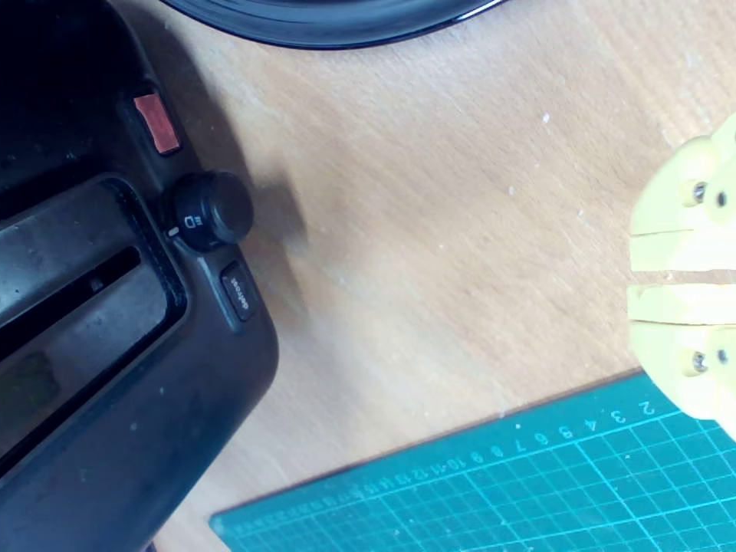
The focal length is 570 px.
1. Does the spot at pixel (116,353) sit beyond the 0.42m mark from the camera? Yes or no?
no
2. i need the depth for the spot at pixel (352,254)
0.306m
3. Which of the spot at pixel (261,228) or the spot at pixel (36,267) is the shorter distance from the camera?
the spot at pixel (36,267)
4. What's the distance between the spot at pixel (352,254) and the spot at pixel (731,55)?
0.176m
5. The spot at pixel (412,455) vs the spot at pixel (731,55), which is nearer the lens?
the spot at pixel (731,55)
